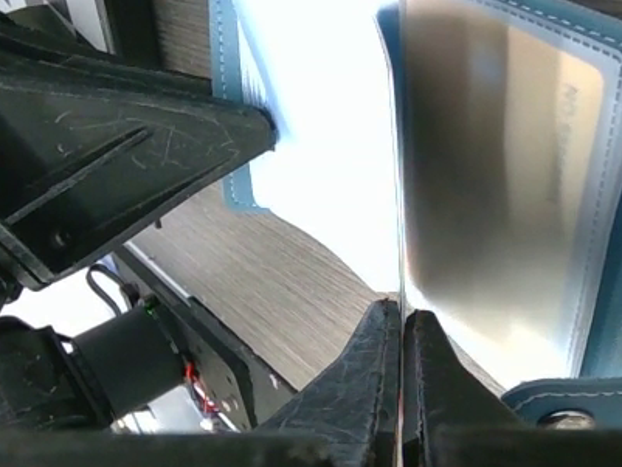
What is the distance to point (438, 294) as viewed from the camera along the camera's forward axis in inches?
6.92

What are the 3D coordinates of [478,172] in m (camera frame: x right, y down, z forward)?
(0.037, -0.013, 0.143)

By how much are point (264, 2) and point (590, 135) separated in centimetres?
10.3

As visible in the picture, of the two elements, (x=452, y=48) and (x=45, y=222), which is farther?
(x=45, y=222)

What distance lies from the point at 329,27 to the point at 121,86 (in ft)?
0.221

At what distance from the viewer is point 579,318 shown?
5.37 inches

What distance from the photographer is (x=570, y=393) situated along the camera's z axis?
110 mm

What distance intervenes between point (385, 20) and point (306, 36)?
0.035 meters

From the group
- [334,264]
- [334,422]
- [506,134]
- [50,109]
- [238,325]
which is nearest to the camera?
[334,422]

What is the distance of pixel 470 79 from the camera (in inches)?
5.26

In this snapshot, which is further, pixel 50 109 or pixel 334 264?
pixel 334 264

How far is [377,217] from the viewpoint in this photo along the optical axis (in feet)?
0.628

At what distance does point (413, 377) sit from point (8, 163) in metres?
0.154

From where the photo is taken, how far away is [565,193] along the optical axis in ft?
0.408

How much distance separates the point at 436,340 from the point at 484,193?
4.4 centimetres

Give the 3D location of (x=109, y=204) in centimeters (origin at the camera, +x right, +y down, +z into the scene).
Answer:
(-6.1, -0.9, 21.9)

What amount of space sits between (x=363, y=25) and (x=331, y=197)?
61 mm

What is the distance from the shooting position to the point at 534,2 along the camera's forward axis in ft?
0.395

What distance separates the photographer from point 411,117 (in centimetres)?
15.3

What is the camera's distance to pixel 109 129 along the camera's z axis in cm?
20.8

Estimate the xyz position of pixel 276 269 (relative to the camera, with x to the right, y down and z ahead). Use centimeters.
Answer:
(-1.4, 1.6, 30.2)

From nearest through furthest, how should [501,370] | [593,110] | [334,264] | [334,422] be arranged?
[334,422] < [593,110] < [501,370] < [334,264]
